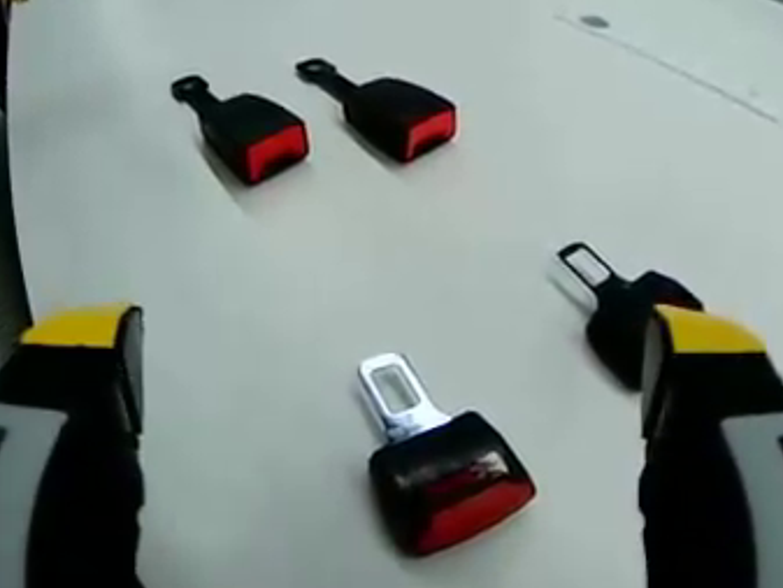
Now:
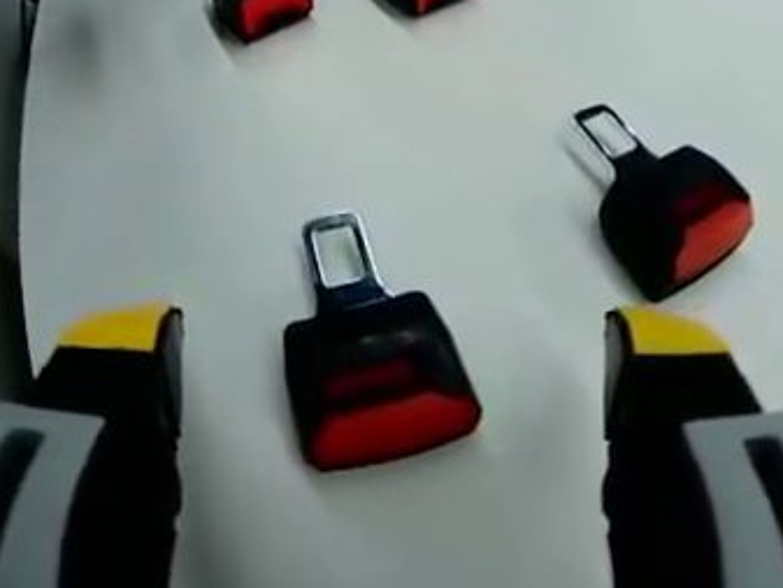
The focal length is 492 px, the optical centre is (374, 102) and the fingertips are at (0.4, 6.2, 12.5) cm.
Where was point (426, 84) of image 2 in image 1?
[425, 230]
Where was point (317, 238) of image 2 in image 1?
[371, 377]
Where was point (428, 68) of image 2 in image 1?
[422, 214]
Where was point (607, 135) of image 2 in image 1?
[586, 268]
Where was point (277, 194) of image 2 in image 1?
[318, 337]
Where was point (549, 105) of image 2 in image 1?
[532, 242]
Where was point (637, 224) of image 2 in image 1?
[623, 340]
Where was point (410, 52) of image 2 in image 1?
[403, 198]
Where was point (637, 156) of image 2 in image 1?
[612, 283]
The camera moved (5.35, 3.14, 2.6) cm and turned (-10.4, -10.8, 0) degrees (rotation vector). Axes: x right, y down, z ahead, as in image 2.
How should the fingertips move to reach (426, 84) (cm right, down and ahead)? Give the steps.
Same point in image 1: (425, 230)
Lens distortion: small
Corrected for the turn = (425, 230) rotated by (10.4, 10.8, 0) degrees = (519, 141)
Parallax in x = 519 − 426 = 93 px
Pixels from centre = 519 − 374 = 145 px
Depth = (focal length × move right − pixels from centre × move ahead) / parallax = (492 × 5.35 − 145 × 2.6) / 93 = (2632.2 − 377) / 93 = 2255.2 / 93 = 24.2 cm
Right of the camera = (x − centre x) × depth / focal length = (426 − 374) × 24.2 / 492 = 2.6 cm
Down from the camera = (y − centre y) × depth / focal length = (84 − 102) × 24.2 / 492 = -0.9 cm
From the fingertips = (right, down, depth) − fingertips = (2.6, -0.9, 24.2) − (0.4, 6.2, 12.5) = (2.2, -7.1, 11.7) cm
Between the fingers? no
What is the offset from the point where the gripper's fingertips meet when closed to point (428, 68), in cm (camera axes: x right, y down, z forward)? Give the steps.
Same point in image 1: (422, 214)
Lens distortion: small
Corrected for the turn = (422, 214) rotated by (10.4, 10.8, 0) degrees = (516, 125)
Parallax in x = 516 − 428 = 88 px
Pixels from centre = 516 − 374 = 142 px
Depth = (focal length × move right − pixels from centre × move ahead) / parallax = (492 × 5.35 − 142 × 2.6) / 88 = (2632.2 − 369.2) / 88 = 2263 / 88 = 25.7 cm
Right of the camera = (x − centre x) × depth / focal length = (428 − 374) × 25.7 / 492 = 2.8 cm
Down from the camera = (y − centre y) × depth / focal length = (68 − 102) × 25.7 / 492 = -1.8 cm
From the fingertips = (right, down, depth) − fingertips = (2.8, -1.8, 25.7) − (0.4, 6.2, 12.5) = (2.4, -8.0, 13.2) cm
Between the fingers? no
